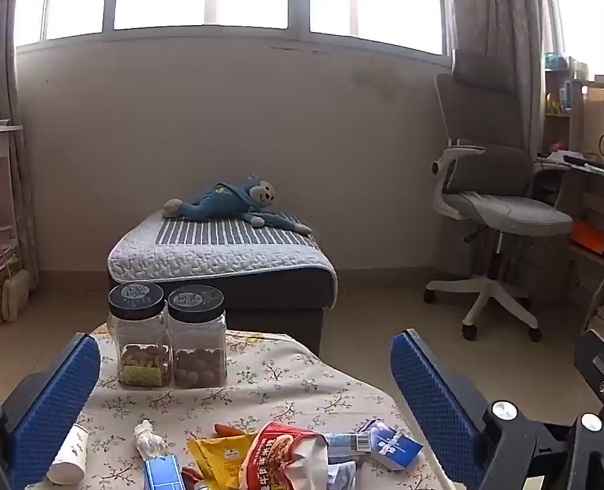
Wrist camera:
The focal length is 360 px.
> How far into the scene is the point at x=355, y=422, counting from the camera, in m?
0.52
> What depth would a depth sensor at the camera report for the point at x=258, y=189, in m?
1.16
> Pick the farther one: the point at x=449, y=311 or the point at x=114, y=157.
point at x=449, y=311
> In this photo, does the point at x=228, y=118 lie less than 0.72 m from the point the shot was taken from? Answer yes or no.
No
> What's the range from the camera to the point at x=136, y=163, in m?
1.27
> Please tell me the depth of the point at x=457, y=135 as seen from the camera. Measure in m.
1.37
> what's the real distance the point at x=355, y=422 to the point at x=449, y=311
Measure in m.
1.09
